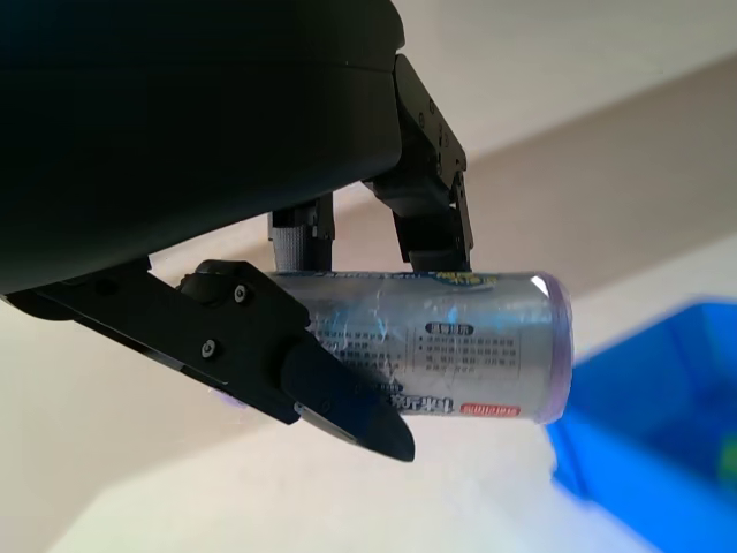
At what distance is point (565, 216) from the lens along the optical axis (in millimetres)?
564

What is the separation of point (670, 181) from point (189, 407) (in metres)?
0.66

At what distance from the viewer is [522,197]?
0.56 m

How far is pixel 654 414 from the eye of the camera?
31.2 cm

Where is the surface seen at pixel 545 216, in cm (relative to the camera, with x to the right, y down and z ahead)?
(22.2, -7.0, 56.4)

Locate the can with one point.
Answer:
(438, 364)

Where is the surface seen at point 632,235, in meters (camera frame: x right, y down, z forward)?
(0.334, -0.046, 0.565)

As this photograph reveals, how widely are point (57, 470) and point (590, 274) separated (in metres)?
0.70

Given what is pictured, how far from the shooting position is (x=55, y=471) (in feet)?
1.79

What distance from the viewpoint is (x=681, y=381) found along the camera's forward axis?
32.2 cm

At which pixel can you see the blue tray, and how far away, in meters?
(656,426), 0.310 meters

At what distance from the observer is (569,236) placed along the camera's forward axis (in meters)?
0.56

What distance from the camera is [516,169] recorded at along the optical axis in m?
0.56

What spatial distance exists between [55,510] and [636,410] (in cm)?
64.9

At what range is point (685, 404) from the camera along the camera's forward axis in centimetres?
31.9

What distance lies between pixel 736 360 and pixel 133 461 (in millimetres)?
623
